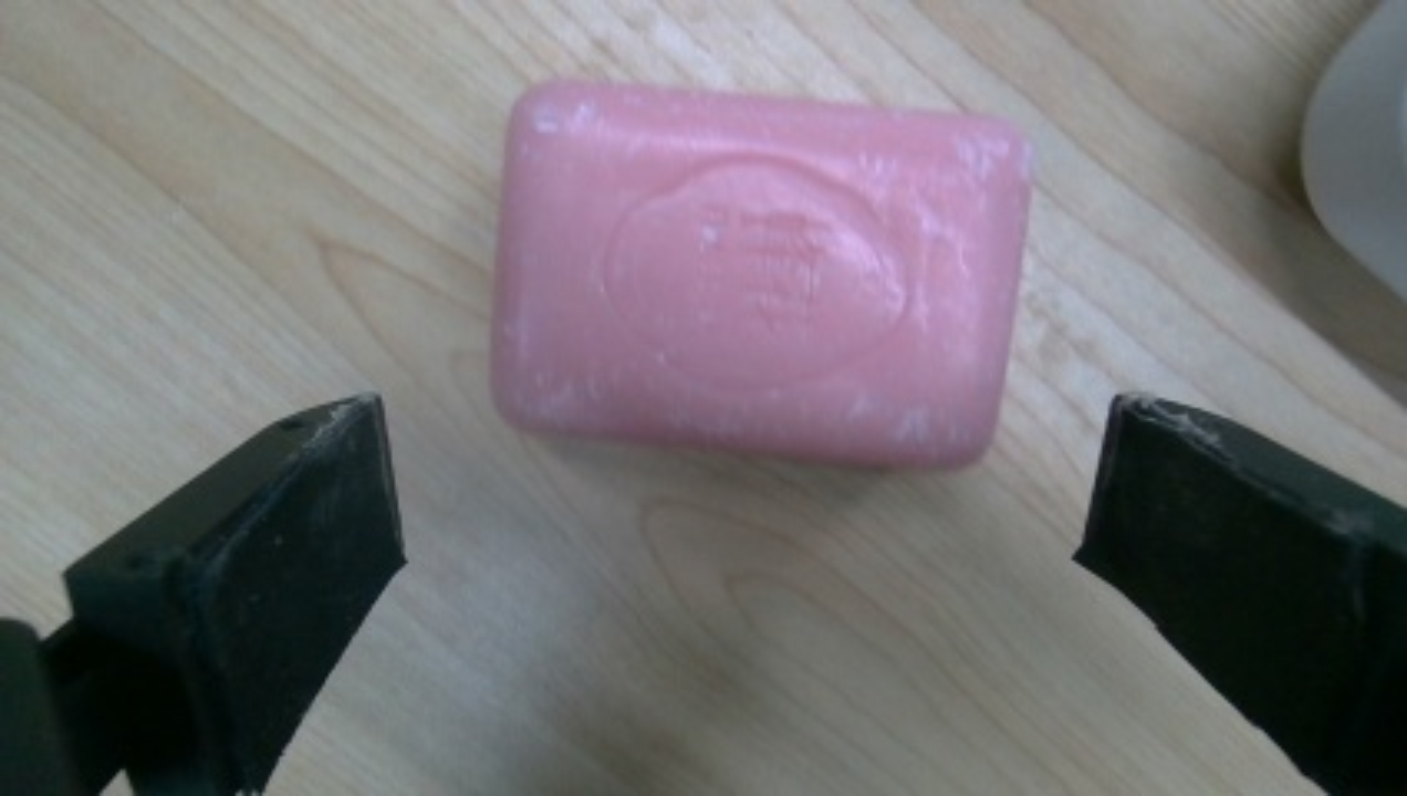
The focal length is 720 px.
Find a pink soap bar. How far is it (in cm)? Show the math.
Pixel: (758, 247)
Edge pixels: (500, 253), (1012, 298)
Span in the image = √((1012 - 500)² + (298 - 253)²) = 514 px
Physical span ≈ 7.2 cm
Distance = focal length · physical span / span in the image = 720 · 7.2 / 514 = 10.1 cm
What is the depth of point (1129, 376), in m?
0.129
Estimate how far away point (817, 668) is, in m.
0.138
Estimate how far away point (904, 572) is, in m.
0.135
